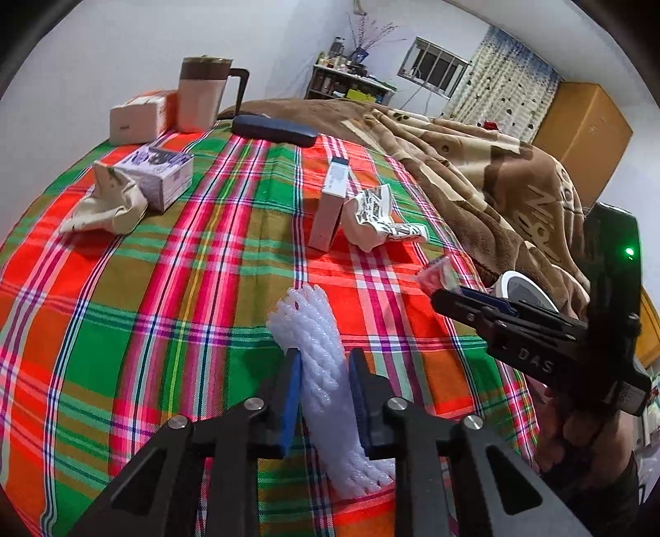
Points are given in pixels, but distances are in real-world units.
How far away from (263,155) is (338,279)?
0.229m

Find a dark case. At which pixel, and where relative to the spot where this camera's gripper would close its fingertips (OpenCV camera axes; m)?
[274, 129], offset (-0.086, -0.295, 0.219)

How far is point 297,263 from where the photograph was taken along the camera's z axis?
199 millimetres

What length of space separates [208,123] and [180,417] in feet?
1.431

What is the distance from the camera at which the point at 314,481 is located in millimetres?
105

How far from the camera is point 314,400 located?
0.369ft

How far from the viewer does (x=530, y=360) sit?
0.091m

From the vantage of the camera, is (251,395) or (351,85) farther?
(351,85)

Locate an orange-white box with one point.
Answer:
[138,118]

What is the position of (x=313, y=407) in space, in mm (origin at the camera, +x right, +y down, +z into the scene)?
(-7, 56, 112)

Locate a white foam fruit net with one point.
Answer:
[319, 363]

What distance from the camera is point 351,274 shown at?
212 millimetres

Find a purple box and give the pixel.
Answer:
(165, 176)

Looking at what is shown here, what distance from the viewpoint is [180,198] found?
0.673 ft

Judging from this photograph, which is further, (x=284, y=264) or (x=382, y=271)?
(x=382, y=271)

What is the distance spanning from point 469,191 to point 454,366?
0.771 m

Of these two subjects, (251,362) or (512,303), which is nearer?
(251,362)

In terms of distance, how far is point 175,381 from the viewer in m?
0.114

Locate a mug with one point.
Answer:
(202,95)

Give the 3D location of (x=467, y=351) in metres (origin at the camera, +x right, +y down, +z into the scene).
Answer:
(0.126, 0.055, 0.198)

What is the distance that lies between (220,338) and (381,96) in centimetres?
234.6

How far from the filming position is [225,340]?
141 millimetres

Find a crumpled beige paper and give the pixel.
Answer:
(109, 203)
